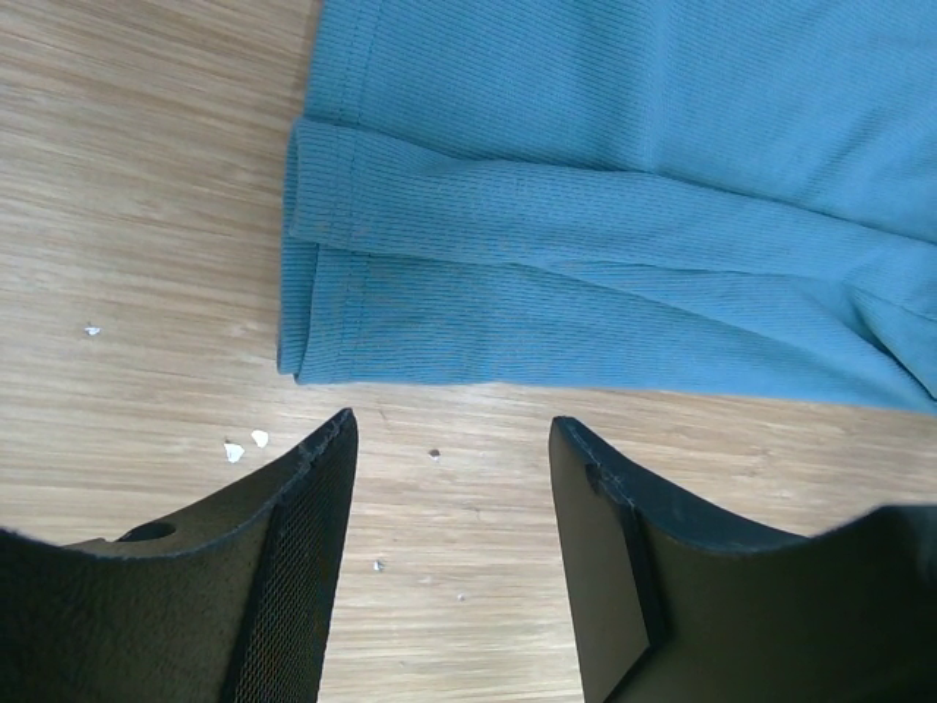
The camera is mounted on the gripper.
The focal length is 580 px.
Along the gripper's pointing direction, how far is the fingertip plane from the folded hem at (441, 293)? (in inches)
2.3
Please report the left/right offset of the folded hem at (441, 293) from the gripper. (in inches) Use signs: + is right.
-0.2
